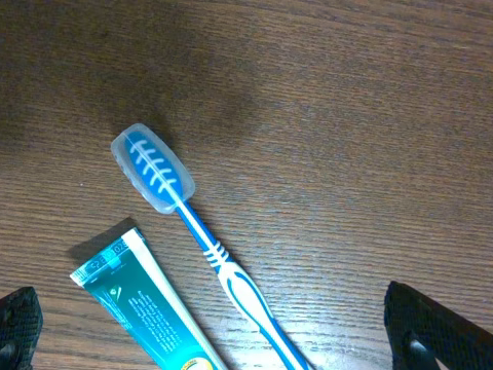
Q: Does the teal toothpaste tube appear somewhere other than right of the photo's centre?
A: yes
Q: Starting from the centre of the picture, which direction leads toward the teal toothpaste tube, right or left?
A: left
